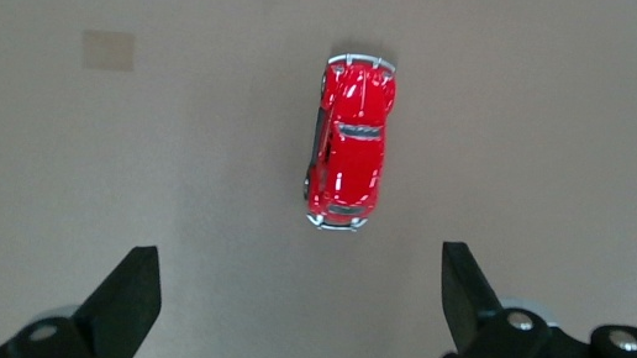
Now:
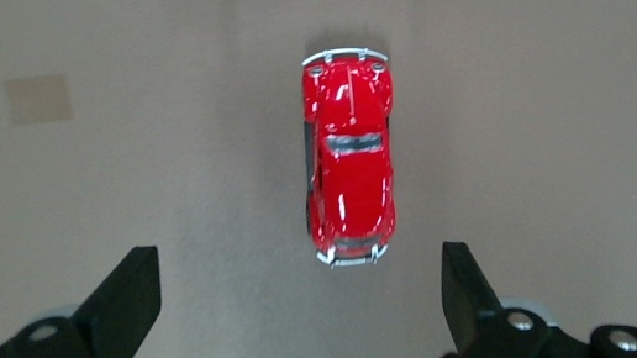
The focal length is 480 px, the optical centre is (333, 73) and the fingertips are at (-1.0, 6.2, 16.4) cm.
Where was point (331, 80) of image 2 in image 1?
[349, 80]
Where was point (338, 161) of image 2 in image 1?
[343, 144]
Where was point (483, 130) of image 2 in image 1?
[461, 136]
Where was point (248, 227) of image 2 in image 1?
[256, 185]
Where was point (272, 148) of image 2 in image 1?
[288, 125]
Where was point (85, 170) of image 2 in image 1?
[134, 116]
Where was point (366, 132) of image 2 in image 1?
[369, 125]
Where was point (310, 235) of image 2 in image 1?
[306, 199]
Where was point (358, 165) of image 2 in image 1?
[358, 150]
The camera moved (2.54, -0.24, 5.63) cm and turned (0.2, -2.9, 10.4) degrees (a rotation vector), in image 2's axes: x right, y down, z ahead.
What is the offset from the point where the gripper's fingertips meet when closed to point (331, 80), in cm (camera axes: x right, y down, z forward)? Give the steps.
In image 1: (349, 80)
Lens distortion: small
Corrected for the turn = (349, 80) rotated by (-0.2, 2.9, -10.4) degrees = (374, 76)
Disparity in x = 374 - 331 = 43 px
Pixels from centre = 374 - 333 = 41 px
Depth = (focal length * move right - pixels from centre * move ahead) / disparity = (480 * 2.54 - 41 * 5.63) / 43 = (1219.2 - 230.83) / 43 = 988.37 / 43 = 23.0 cm
Right of the camera = (x - centre x) * depth / focal length = (331 - 333) * 23.0 / 480 = -0.1 cm
Down from the camera = (y - centre y) * depth / focal length = (80 - 73) * 23.0 / 480 = 0.3 cm
Offset = (right, down, depth) - fingertips = (-0.1, 0.3, 23.0) - (-1.0, 6.2, 16.4) = (0.9, -5.9, 6.6) cm
Between the fingers? no
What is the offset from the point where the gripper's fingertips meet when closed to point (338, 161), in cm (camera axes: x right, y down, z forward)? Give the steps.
In image 1: (343, 144)
Lens distortion: small
Corrected for the turn = (343, 144) rotated by (-0.2, 2.9, -10.4) degrees = (380, 141)
Disparity in x = 380 - 338 = 42 px
Pixels from centre = 380 - 333 = 47 px
Depth = (focal length * move right - pixels from centre * move ahead) / disparity = (480 * 2.54 - 47 * 5.63) / 42 = (1219.2 - 264.61) / 42 = 954.59 / 42 = 22.7 cm
Right of the camera = (x - centre x) * depth / focal length = (338 - 333) * 22.7 / 480 = 0.2 cm
Down from the camera = (y - centre y) * depth / focal length = (161 - 73) * 22.7 / 480 = 4.2 cm
Offset = (right, down, depth) - fingertips = (0.2, 4.2, 22.7) - (-1.0, 6.2, 16.4) = (1.2, -2.0, 6.3) cm
Between the fingers? no
